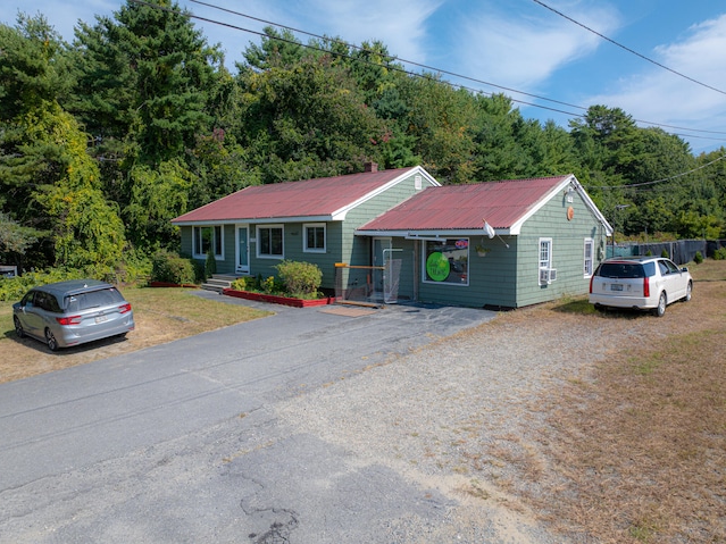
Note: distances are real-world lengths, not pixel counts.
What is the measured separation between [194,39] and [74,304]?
87.3 feet

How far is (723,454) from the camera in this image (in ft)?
17.8

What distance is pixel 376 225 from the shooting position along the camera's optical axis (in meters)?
18.6

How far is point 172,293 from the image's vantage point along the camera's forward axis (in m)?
20.9

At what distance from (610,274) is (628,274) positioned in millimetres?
439

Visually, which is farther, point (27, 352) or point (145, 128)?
point (145, 128)

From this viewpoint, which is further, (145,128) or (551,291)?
(145,128)

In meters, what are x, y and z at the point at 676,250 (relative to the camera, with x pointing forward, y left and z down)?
(32.52, -20.32, -1.40)

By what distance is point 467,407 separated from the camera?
730 centimetres

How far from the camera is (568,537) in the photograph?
4.11 metres

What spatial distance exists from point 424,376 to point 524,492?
4.07 meters

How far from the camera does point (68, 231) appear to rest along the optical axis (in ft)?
81.5

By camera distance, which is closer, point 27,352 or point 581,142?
point 27,352

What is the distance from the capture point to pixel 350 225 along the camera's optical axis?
18.4 meters

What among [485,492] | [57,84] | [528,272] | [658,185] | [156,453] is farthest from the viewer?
[658,185]

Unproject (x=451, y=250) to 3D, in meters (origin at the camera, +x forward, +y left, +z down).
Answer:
(16.66, -2.94, -0.72)

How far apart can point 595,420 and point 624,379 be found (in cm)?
208

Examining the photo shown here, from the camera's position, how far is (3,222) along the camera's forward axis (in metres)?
22.3

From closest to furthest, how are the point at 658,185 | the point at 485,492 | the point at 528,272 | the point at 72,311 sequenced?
the point at 485,492 → the point at 72,311 → the point at 528,272 → the point at 658,185

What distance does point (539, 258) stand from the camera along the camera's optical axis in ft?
53.5

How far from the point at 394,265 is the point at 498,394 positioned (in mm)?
9769

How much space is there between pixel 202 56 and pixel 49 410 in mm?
31568

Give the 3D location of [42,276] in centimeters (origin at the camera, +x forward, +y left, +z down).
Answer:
(2184, 1396, 20)
